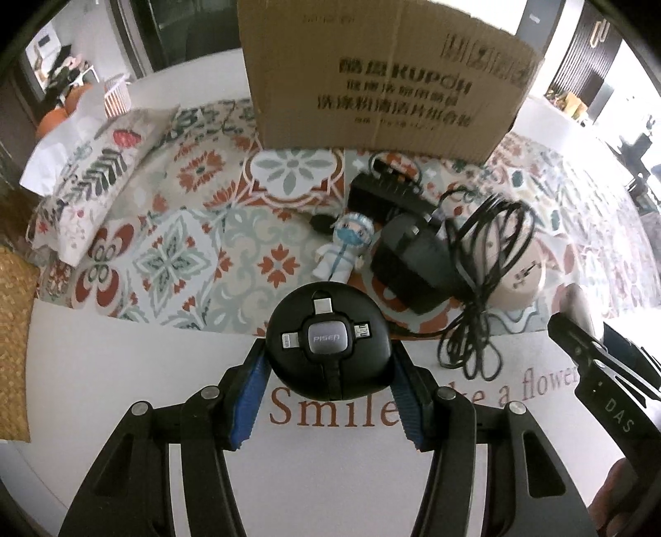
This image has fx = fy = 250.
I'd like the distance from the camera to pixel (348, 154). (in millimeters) 213
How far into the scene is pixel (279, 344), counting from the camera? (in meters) 0.101
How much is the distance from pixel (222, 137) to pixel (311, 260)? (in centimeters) 18.3
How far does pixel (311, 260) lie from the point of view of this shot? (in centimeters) 17.5
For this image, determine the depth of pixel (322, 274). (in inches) 6.2
